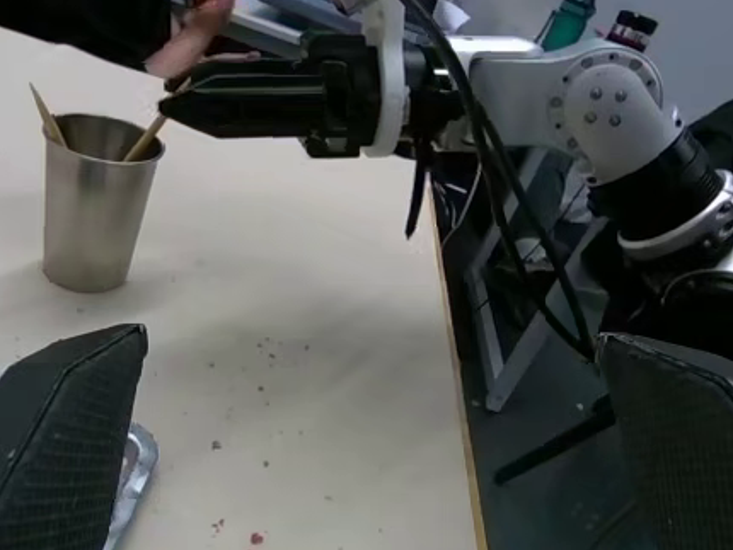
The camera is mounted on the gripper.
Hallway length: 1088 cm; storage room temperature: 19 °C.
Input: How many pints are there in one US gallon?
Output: Eight pints
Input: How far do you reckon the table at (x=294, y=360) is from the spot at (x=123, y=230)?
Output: 4.7 in.
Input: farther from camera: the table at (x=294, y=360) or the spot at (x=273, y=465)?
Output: The table at (x=294, y=360).
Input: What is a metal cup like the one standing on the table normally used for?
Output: It is normally used for holding drinks or small items.
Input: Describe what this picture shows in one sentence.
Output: A robot arm with a black gripper reaches over a pale, crumb-speckled table near a metal cup holding wooden sticks, with a hand at the top and dark gripper fingers at the lower edges.
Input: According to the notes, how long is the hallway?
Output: The hallway is 1088 cm long.
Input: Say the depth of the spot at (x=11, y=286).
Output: 14.1 in.
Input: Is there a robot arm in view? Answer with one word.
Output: Yes
